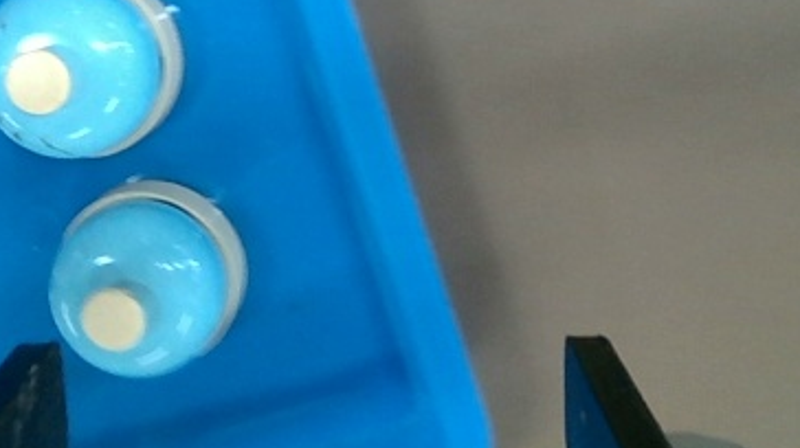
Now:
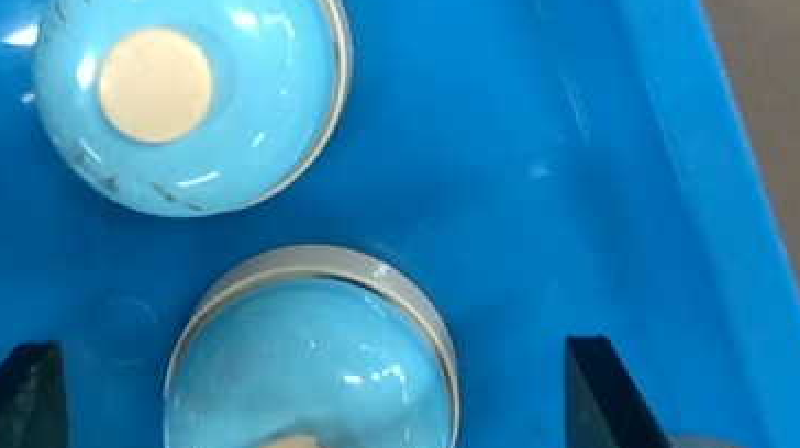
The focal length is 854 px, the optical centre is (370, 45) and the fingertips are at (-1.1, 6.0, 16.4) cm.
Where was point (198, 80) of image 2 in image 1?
[62, 80]
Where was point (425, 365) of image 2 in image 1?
[206, 255]
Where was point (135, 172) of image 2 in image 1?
[29, 130]
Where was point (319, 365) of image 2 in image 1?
[136, 250]
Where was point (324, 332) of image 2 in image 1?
[143, 231]
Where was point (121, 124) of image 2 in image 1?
[19, 103]
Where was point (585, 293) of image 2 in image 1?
[318, 215]
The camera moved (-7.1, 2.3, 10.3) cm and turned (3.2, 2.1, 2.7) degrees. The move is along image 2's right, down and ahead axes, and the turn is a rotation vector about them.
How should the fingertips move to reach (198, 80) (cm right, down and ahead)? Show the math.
In image 1: (62, 80)
Lens distortion: small
Without the rotation = (62, 80) rotated by (-3.2, -2.1, -2.7) degrees = (28, 144)
Disparity in x = 28 - 198 = -170 px
Pixels from centre = 28 - 370 = -342 px
Depth = (focal length * move right - pixels from centre * move ahead) / disparity = (854 * (-7.1) - (-342) * 10.3) / (-170) = (-6063.4 - (-3522.6)) / (-170) = -2540.8 / (-170) = 14.9 cm
Right of the camera = (x - centre x) * depth / focal length = (198 - 370) * 14.9 / 854 = -3.0 cm
Down from the camera = (y - centre y) * depth / focal length = (80 - 45) * 14.9 / 854 = 0.6 cm
Offset = (right, down, depth) - fingertips = (-3.0, 0.6, 14.9) - (-1.1, 6.0, 16.4) = (-1.9, -5.4, -1.5) cm
Between the fingers? no
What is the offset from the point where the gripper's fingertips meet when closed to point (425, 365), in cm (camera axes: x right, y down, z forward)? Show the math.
In image 1: (206, 255)
Lens distortion: small
Without the rotation = (206, 255) rotated by (-3.2, -2.1, -2.7) degrees = (182, 317)
Disparity in x = 182 - 425 = -243 px
Pixels from centre = 182 - 370 = -188 px
Depth = (focal length * move right - pixels from centre * move ahead) / disparity = (854 * (-7.1) - (-188) * 10.3) / (-243) = (-6063.4 - (-1936.4)) / (-243) = -4127 / (-243) = 17.0 cm
Right of the camera = (x - centre x) * depth / focal length = (425 - 370) * 17.0 / 854 = 1.1 cm
Down from the camera = (y - centre y) * depth / focal length = (365 - 45) * 17.0 / 854 = 6.4 cm
Offset = (right, down, depth) - fingertips = (1.1, 6.4, 17.0) - (-1.1, 6.0, 16.4) = (2.2, 0.4, 0.6) cm
Between the fingers? maybe
